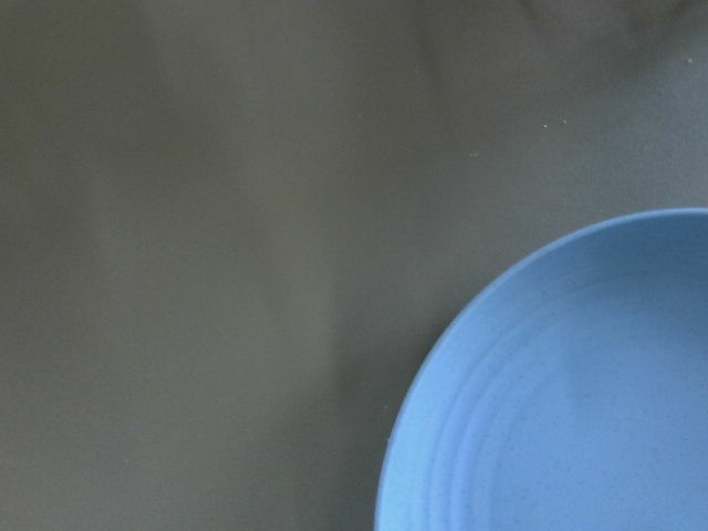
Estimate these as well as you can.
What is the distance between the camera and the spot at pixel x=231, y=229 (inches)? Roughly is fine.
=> roughly 8 inches
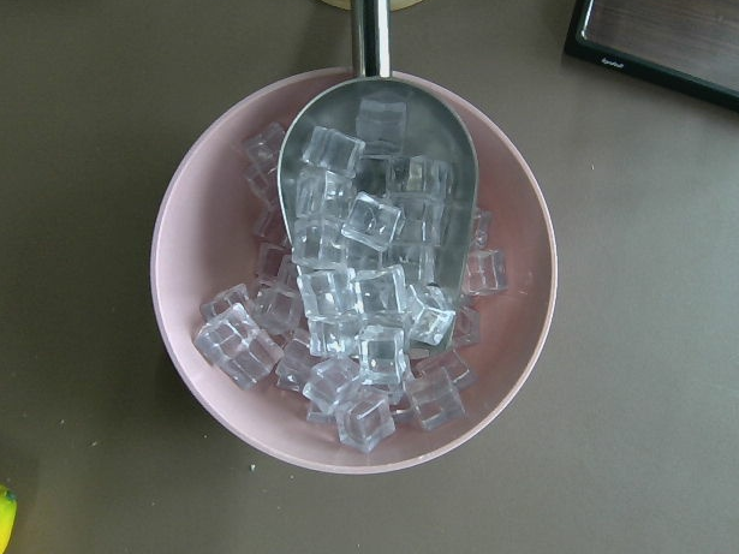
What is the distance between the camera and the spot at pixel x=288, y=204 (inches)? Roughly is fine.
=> roughly 11 inches
